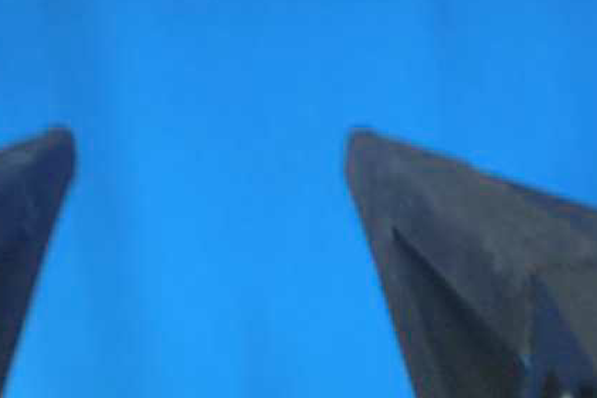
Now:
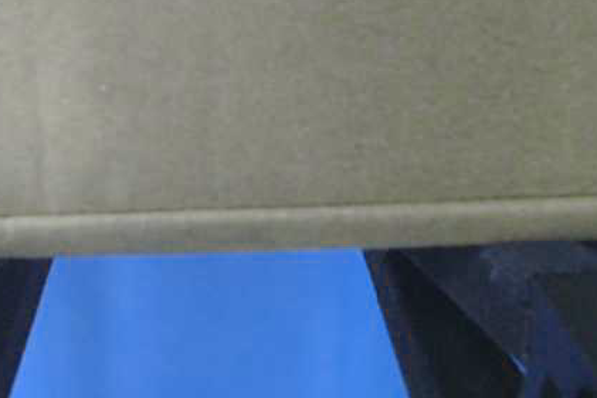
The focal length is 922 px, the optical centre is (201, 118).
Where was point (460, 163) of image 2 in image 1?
out of view
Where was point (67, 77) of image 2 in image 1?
out of view
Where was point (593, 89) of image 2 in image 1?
out of view
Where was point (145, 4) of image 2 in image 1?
out of view
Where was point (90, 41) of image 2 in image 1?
out of view
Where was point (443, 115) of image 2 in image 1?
out of view
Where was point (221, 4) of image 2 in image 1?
out of view
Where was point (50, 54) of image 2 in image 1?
out of view
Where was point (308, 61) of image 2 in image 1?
out of view
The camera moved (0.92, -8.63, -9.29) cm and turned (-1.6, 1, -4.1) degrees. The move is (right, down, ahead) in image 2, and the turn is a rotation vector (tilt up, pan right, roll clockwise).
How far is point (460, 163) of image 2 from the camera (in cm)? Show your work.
Same point in image 1: out of view, so can't triangulate
Depth by eye ≈ 9.7 cm
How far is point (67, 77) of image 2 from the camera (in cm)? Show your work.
Same point in image 1: out of view, so can't triangulate
Depth by eye ≈ 9.4 cm
